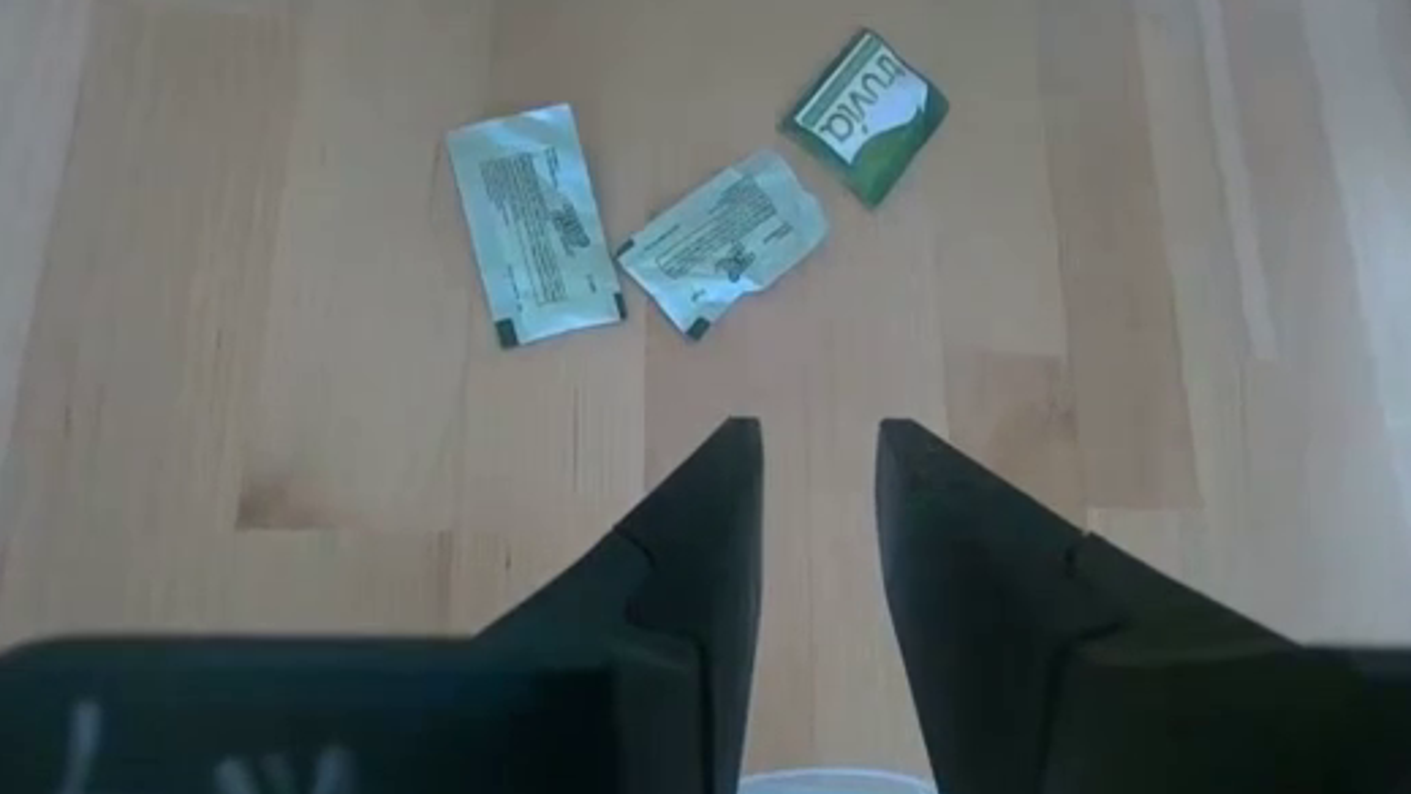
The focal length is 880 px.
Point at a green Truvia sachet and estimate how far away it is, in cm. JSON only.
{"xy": [868, 115], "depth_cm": 28.0}
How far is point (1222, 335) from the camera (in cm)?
31.1
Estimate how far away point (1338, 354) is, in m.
0.33
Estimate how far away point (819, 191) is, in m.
0.27
